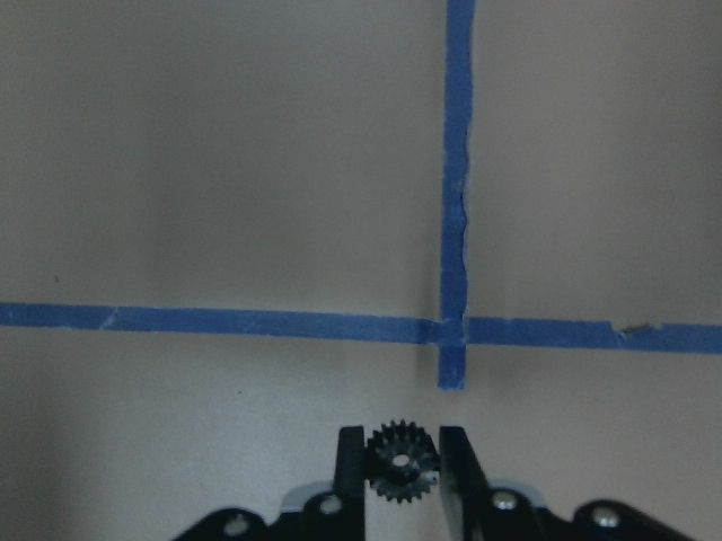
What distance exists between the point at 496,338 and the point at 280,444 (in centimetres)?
9.4

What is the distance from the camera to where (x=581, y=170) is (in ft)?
0.60

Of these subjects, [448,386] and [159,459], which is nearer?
[448,386]

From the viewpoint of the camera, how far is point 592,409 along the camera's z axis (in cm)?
18.6

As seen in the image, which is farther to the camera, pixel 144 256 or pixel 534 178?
pixel 144 256

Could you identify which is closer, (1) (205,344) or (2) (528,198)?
(2) (528,198)

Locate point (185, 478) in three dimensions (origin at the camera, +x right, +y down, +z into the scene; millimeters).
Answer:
(-73, 85, 215)

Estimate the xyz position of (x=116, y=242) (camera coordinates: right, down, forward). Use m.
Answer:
(-0.101, -0.011, 0.214)

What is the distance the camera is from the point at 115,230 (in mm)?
214

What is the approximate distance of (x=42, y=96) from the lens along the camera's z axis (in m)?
0.22

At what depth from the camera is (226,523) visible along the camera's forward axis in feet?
0.34

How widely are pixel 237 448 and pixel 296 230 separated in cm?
9.0

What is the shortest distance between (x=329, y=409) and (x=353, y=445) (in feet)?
0.19

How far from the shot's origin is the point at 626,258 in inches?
7.14

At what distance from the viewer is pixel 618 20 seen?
17.7 centimetres

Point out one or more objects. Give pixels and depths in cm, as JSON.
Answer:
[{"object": "bearing gear", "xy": [397, 457], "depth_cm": 15.7}]

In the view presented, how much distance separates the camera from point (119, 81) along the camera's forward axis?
0.21 m

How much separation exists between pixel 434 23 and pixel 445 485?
154 mm
